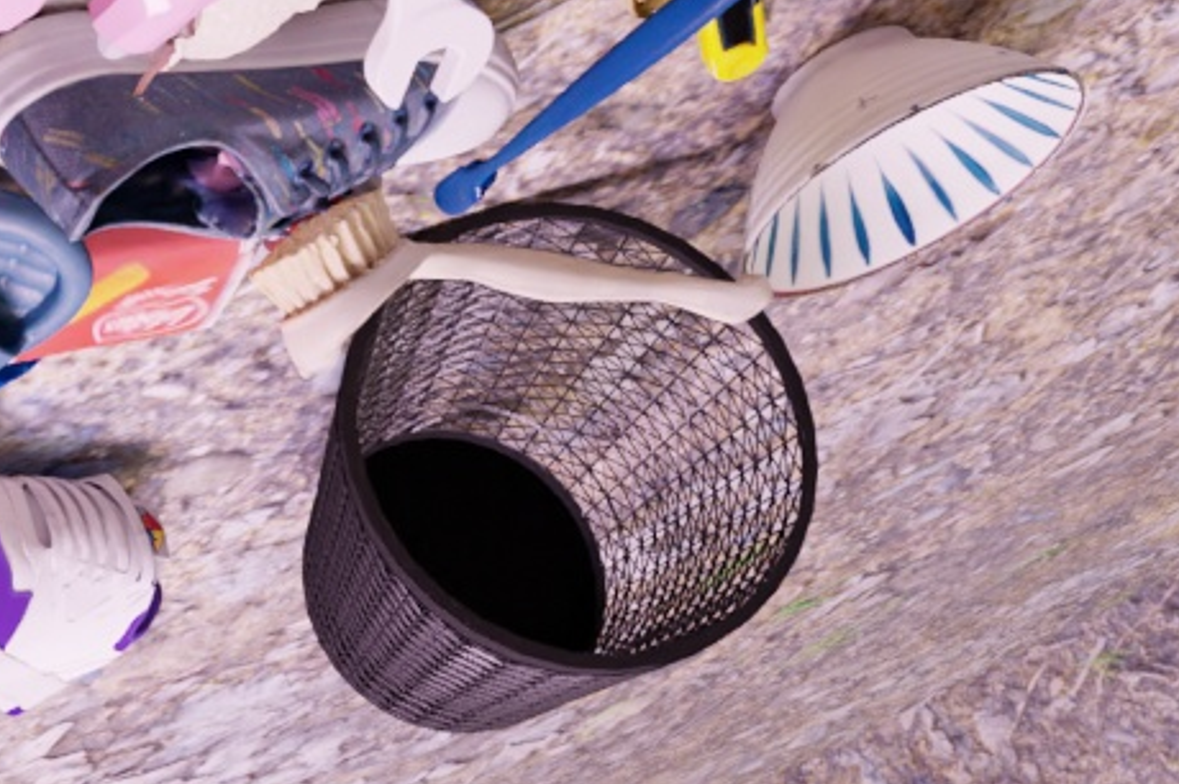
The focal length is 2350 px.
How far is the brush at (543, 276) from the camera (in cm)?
99.1
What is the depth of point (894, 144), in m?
1.05
